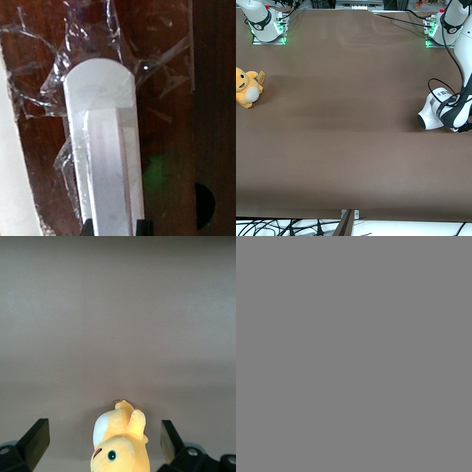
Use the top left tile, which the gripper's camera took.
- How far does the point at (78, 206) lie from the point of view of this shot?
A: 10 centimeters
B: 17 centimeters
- B
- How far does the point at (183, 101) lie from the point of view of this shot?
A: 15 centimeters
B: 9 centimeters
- A
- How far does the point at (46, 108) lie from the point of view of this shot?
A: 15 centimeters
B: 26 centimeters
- A
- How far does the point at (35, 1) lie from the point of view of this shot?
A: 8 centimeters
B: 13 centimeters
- B
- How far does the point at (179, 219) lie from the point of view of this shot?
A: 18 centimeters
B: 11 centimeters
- A
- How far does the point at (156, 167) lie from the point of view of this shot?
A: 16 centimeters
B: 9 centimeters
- A
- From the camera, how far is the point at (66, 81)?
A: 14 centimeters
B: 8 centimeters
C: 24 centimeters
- A
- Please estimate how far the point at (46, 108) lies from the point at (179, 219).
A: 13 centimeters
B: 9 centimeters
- B
